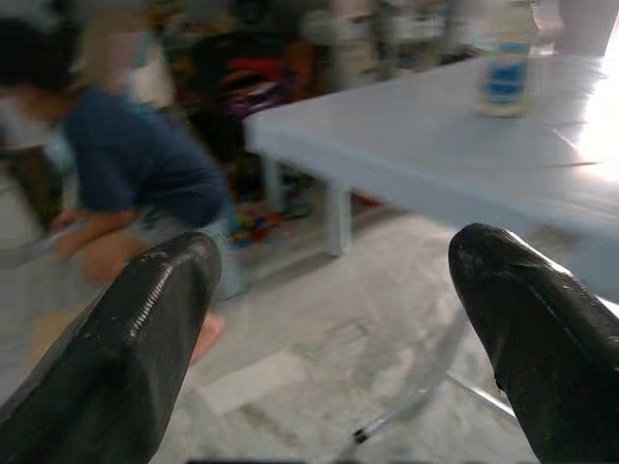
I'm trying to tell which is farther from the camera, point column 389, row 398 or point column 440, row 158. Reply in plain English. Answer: The more distant is point column 389, row 398.
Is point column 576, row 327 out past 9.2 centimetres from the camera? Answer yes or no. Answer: No
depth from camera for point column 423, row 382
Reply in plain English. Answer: It's roughly 99.5 centimetres from the lens.
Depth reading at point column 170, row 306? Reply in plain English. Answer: Its depth is about 7.1 centimetres.
